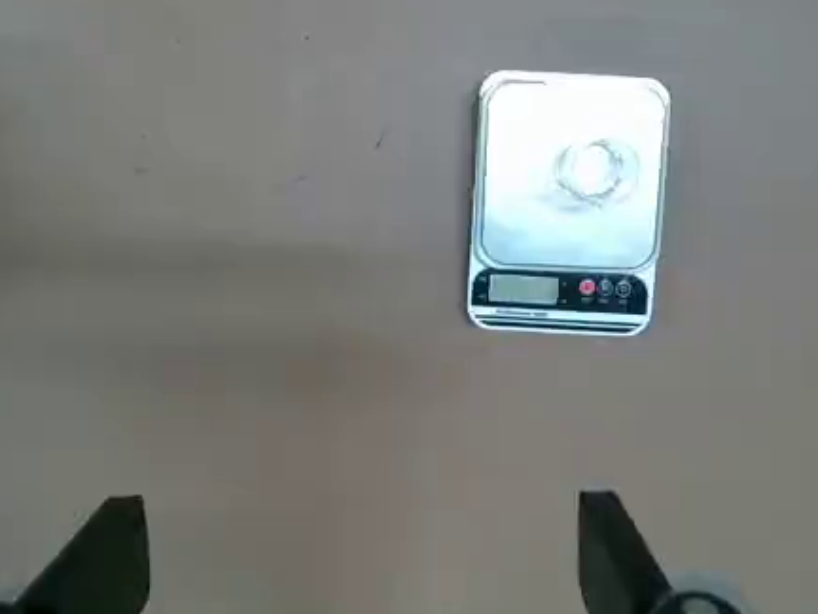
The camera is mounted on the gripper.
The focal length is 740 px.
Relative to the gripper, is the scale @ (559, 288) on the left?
No.
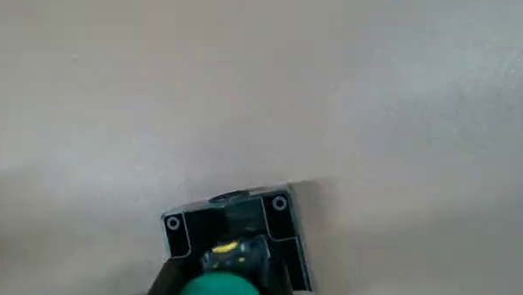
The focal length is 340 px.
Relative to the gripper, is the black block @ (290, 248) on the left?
No.
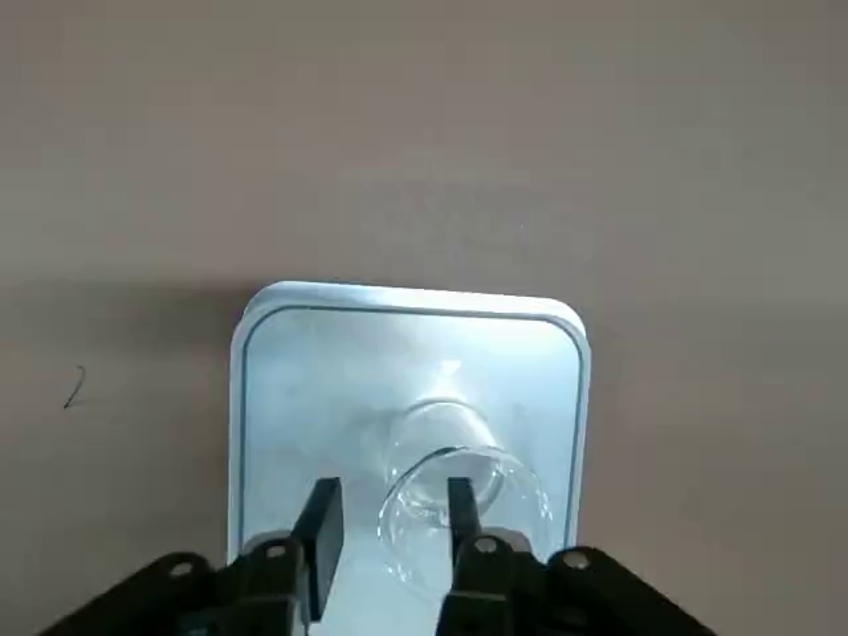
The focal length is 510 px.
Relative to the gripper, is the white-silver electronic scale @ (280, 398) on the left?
Yes.
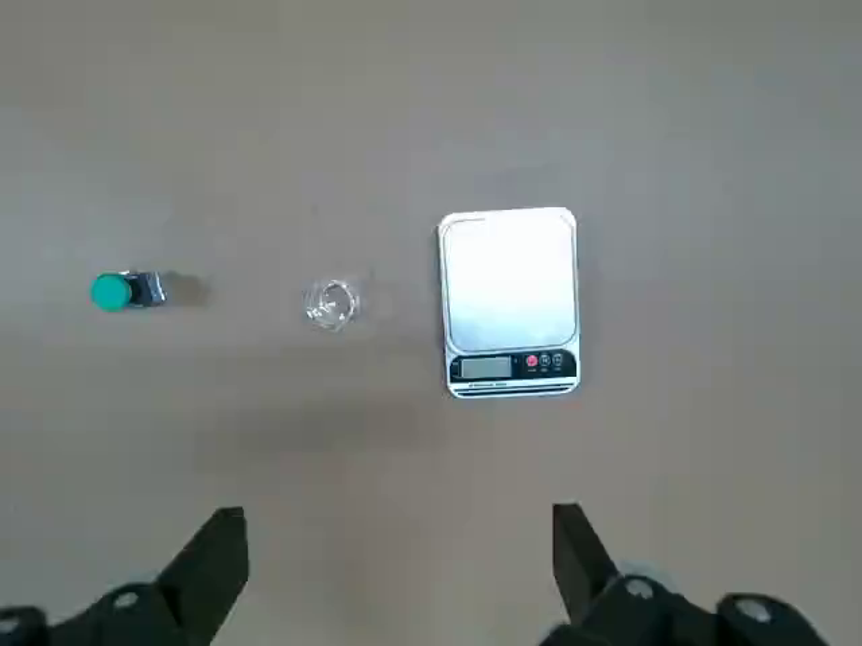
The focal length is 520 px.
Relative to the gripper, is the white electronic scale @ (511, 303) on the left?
No.
